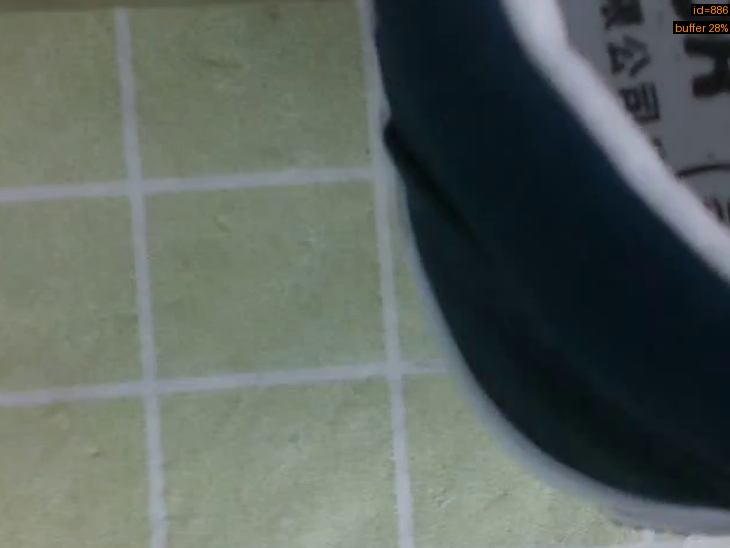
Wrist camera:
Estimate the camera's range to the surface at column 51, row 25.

around 0.224m

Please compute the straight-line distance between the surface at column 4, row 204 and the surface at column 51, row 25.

around 0.037m

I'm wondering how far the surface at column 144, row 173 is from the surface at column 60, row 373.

around 0.044m

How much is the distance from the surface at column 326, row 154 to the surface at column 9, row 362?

around 0.076m

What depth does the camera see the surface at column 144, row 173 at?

around 0.221m

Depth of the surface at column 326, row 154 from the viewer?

around 0.220m

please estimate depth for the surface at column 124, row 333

around 0.219m

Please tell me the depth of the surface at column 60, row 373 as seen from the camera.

around 0.220m

